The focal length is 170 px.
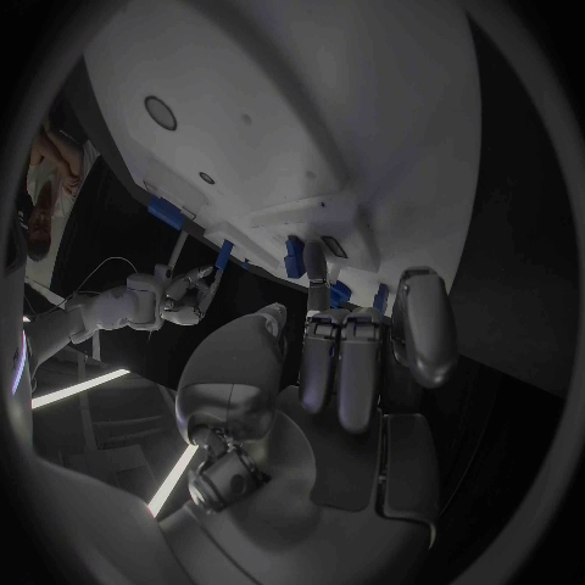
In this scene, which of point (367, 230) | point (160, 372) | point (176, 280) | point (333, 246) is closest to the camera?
point (367, 230)

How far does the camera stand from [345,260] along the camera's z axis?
0.119 metres

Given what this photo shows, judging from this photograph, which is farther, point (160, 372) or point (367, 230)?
point (160, 372)

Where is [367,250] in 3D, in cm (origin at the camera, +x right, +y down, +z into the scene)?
(4.3, -2.0, 9.1)

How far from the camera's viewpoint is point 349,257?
11.3 cm

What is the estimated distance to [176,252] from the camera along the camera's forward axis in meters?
0.962

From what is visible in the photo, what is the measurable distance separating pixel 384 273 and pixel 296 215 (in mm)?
81

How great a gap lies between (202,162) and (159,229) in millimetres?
1195

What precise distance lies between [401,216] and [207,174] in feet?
0.388

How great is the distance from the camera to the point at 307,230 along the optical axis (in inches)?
4.24

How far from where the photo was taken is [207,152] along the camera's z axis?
0.070 metres

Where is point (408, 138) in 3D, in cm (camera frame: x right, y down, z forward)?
(3.5, -3.8, 3.5)

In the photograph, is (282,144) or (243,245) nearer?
(282,144)

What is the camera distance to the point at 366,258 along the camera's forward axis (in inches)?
3.94

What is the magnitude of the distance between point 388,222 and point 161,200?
0.269 m

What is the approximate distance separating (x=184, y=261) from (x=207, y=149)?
3.764 ft

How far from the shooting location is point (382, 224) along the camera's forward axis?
79 mm

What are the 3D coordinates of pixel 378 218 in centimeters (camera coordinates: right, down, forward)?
(4.4, -3.1, 7.6)

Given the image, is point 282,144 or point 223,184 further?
point 223,184

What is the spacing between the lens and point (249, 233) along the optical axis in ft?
0.662

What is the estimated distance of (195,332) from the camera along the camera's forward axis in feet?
3.423

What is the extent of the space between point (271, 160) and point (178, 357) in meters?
1.349

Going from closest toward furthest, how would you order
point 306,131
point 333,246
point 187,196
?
point 306,131
point 333,246
point 187,196
